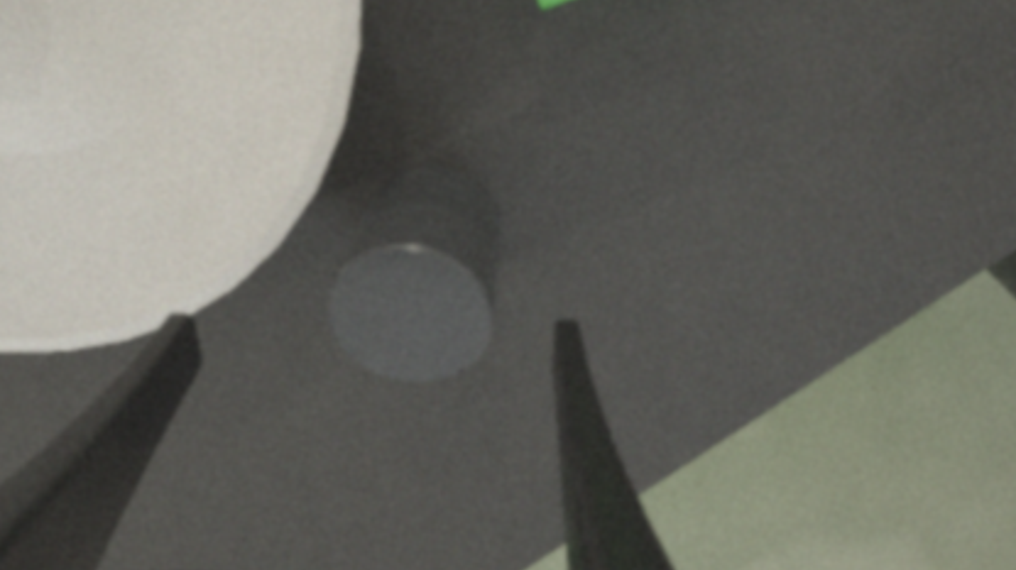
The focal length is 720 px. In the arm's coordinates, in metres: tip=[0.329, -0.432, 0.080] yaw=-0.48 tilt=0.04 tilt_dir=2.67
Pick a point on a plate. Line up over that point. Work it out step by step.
Plate: at (104, 25)
Where the gripper would land: (380, 323)
Gap right in the image ~ -0.055 m
Gap up in the image ~ 0.043 m
Image right, in the arm's axes = (cos(yaw), sin(yaw)) = (cos(-0.48), sin(-0.48)) = (0.887, -0.462)
Image up, in the arm's axes = (-sin(yaw), cos(yaw)) = (0.462, 0.887)
Move = gap right * image right + gap up * image up = -0.055 * (0.887, -0.462) + 0.043 * (0.462, 0.887) = (-0.029, 0.064) m
Target = tip + move = (0.329, -0.432) + (-0.029, 0.064) = (0.300, -0.368) m
Length of the move = sqrt((-0.029)**2 + 0.064**2) = 0.070 m
Lined up to begin with (within 0.02 m)? 0.070 >= 0.02, so no
